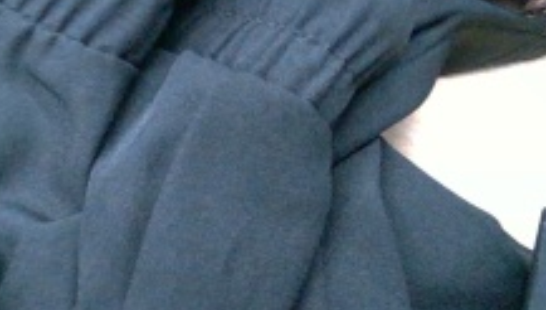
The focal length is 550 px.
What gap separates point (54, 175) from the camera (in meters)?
0.117

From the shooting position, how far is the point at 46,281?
9.4 cm

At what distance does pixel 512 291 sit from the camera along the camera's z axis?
0.330 ft

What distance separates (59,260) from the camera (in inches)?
3.82
